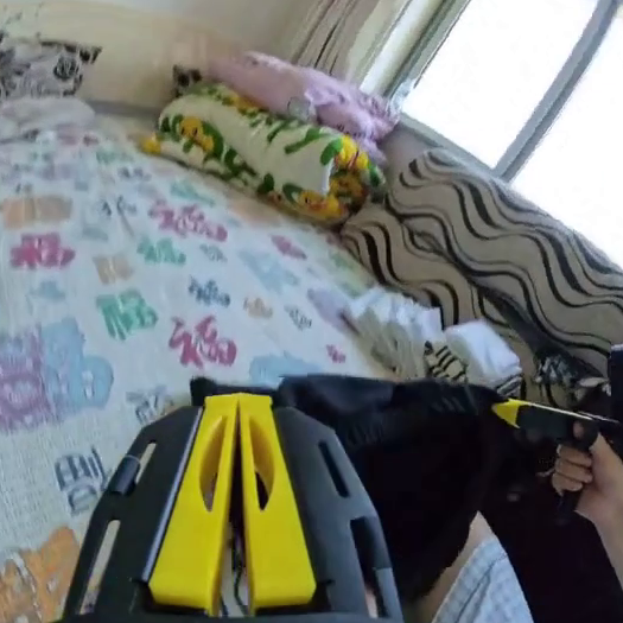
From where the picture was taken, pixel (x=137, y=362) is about 20.2 inches away.
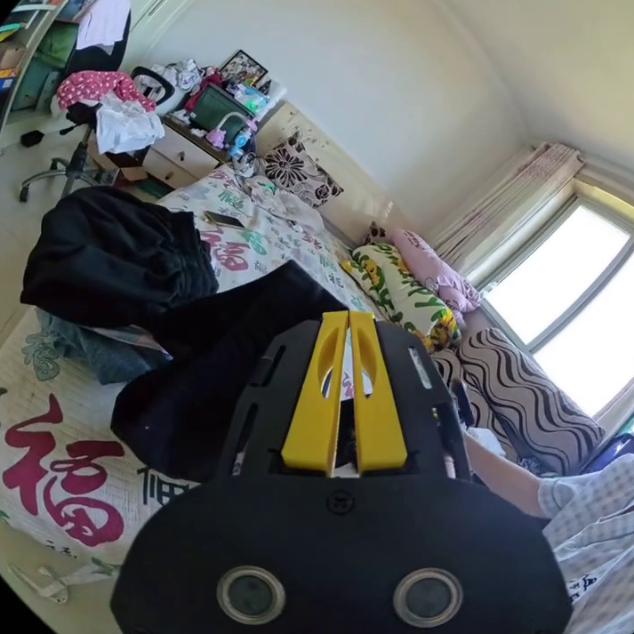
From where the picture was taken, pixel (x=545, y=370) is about 59.7 inches away.
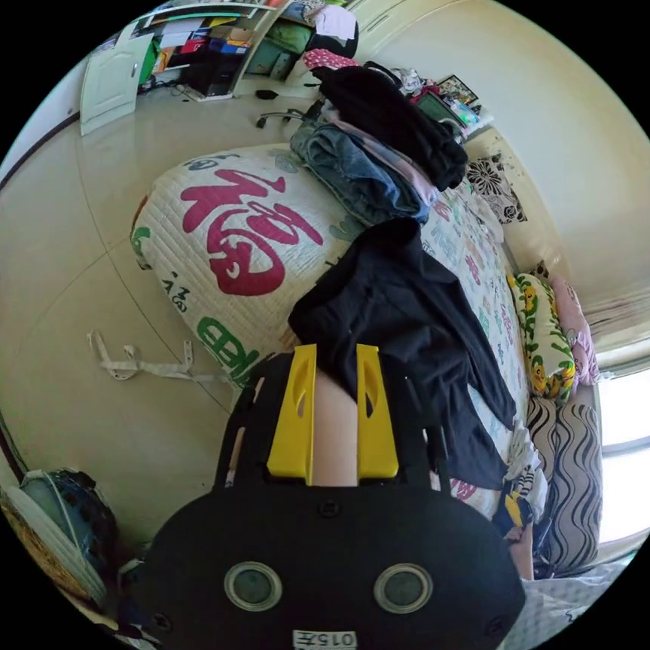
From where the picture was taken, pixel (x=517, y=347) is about 42.1 inches away.
